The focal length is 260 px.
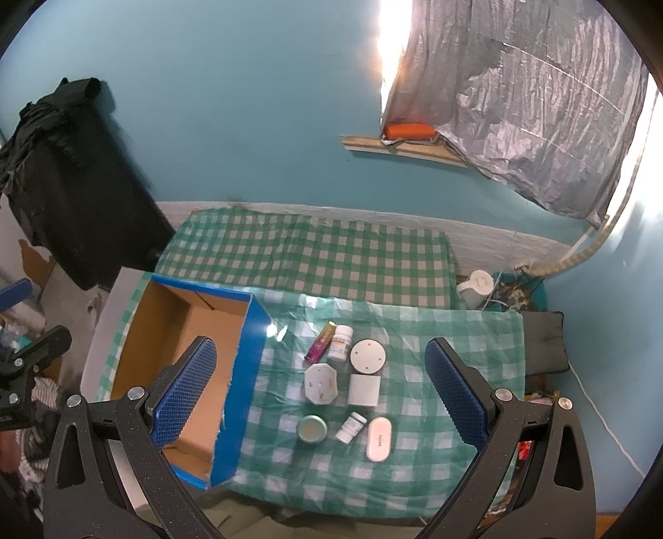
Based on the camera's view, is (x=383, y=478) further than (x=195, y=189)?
No

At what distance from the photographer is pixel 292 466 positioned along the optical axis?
0.315m

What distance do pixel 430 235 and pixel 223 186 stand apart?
33.49 inches

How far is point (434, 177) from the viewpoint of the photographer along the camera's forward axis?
28.86 inches

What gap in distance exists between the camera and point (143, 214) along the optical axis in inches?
41.66

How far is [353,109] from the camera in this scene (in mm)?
603

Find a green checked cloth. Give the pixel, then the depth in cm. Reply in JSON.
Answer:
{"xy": [298, 253], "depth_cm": 91.5}

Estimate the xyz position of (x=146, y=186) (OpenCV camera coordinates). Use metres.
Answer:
(-0.887, -0.414, 1.026)

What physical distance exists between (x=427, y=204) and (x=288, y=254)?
536 mm

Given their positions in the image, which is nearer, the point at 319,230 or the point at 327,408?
the point at 327,408

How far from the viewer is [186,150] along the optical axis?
0.812 meters

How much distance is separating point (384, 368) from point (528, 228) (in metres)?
0.899

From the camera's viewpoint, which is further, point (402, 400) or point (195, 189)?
point (195, 189)

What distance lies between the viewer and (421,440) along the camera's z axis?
0.321 m

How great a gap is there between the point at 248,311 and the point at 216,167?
29.96 inches

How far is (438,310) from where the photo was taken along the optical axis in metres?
0.435

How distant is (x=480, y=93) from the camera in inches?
18.97

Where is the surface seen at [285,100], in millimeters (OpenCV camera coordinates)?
(-102, -476, 610)
